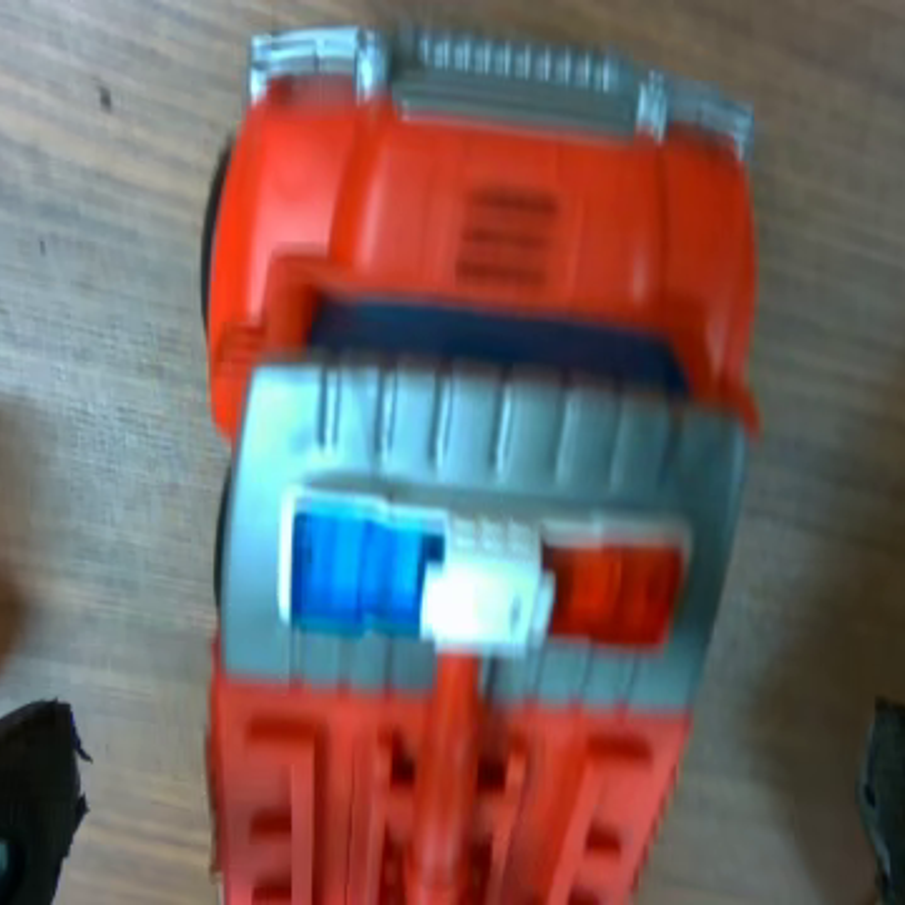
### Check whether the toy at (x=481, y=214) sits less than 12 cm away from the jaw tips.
Yes.

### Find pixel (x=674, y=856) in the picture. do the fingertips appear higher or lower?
Higher.

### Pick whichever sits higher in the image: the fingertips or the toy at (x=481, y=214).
The toy at (x=481, y=214).

